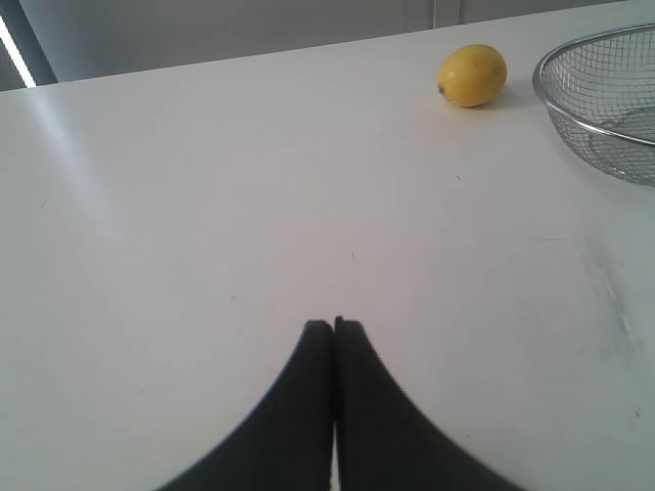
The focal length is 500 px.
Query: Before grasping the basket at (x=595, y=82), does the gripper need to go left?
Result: no
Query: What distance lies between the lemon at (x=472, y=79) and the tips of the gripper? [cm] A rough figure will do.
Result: 40 cm, roughly.
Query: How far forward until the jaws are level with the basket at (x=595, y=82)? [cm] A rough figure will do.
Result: Looks like 35 cm.
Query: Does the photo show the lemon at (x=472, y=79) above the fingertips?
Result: Yes.
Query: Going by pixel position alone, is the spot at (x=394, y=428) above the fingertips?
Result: No.
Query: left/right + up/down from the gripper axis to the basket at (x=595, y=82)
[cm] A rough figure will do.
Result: It's 23 cm to the right and 3 cm up in the gripper's frame.
